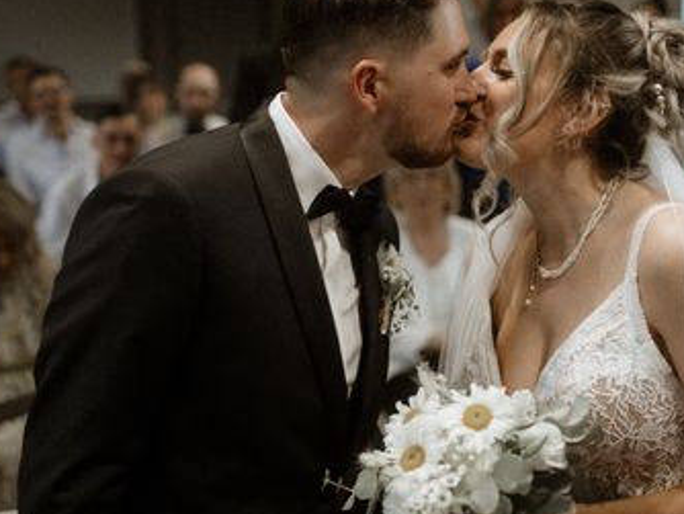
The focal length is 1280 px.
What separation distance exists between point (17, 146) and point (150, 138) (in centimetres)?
85

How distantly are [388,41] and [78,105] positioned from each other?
12.8 meters

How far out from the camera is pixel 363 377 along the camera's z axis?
5.94ft

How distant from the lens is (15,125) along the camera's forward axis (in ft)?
26.3

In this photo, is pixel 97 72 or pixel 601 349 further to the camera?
pixel 97 72

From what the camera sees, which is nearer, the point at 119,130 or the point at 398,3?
the point at 398,3

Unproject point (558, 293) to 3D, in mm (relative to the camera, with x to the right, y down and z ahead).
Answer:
(341, 58, 2020)

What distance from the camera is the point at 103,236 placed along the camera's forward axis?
1.59m

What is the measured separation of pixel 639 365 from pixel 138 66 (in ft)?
25.4

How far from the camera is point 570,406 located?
1.74 meters

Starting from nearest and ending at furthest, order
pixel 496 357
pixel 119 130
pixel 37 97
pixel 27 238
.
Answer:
1. pixel 496 357
2. pixel 27 238
3. pixel 119 130
4. pixel 37 97

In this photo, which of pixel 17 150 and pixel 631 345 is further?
pixel 17 150

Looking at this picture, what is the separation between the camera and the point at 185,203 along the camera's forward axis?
5.27 feet

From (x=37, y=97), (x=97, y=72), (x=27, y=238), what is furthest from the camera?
(x=97, y=72)

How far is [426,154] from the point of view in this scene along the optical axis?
5.94 feet

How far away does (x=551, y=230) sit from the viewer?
6.72 feet

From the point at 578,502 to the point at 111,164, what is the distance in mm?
4178

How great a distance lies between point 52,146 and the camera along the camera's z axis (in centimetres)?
754

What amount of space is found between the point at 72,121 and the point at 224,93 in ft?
28.7

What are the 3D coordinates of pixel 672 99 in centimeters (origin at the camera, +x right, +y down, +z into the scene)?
(52, -25, 199)

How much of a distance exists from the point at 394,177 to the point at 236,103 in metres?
2.36

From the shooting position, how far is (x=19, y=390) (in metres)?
4.10

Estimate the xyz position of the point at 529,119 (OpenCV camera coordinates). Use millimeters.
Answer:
(281, -206, 1917)
